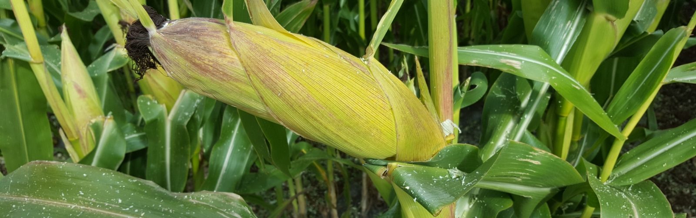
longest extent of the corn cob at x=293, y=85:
22.0 cm
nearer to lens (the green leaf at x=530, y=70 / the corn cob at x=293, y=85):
the corn cob
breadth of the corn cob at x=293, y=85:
5.9 cm
